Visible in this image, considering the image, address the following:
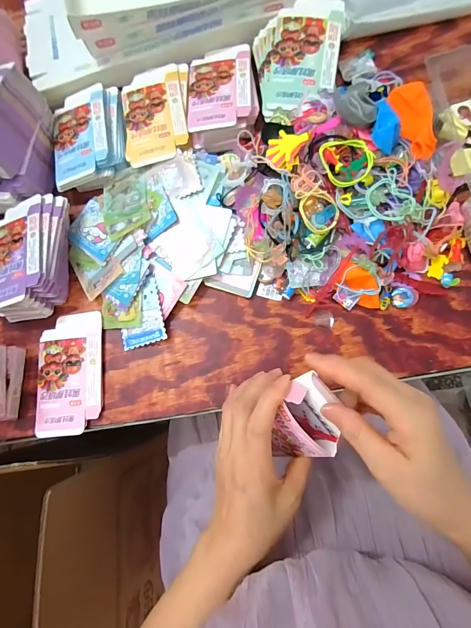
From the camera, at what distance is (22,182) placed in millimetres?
440

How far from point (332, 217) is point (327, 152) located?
76 millimetres

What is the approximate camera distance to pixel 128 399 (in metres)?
0.41

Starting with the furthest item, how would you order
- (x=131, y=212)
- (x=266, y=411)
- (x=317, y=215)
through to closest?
1. (x=131, y=212)
2. (x=317, y=215)
3. (x=266, y=411)

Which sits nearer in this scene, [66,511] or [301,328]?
[301,328]

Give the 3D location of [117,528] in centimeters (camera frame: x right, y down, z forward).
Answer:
(-18.9, 34.5, 52.8)

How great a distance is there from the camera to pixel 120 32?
1.473 ft

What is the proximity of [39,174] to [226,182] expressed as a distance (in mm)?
263

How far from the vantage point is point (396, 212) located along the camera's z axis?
371mm

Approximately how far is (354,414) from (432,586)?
11.7 centimetres

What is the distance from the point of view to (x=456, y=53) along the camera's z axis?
0.45 metres

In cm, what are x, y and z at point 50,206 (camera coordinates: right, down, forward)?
(-24.5, -14.2, 43.5)

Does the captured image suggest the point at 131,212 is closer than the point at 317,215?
No

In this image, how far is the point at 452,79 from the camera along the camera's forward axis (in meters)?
0.44

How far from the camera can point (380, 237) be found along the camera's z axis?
371 millimetres

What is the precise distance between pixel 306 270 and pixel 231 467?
23.9 cm

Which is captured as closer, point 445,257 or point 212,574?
point 212,574

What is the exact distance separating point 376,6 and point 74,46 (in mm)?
433

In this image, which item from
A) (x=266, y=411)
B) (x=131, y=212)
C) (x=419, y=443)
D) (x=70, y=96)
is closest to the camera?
(x=419, y=443)

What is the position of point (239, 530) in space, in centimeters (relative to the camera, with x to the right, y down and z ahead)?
(0.3, 17.6, 26.7)

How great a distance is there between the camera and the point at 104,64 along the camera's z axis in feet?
1.53

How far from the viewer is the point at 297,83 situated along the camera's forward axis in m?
0.42

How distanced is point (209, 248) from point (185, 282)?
0.173ft
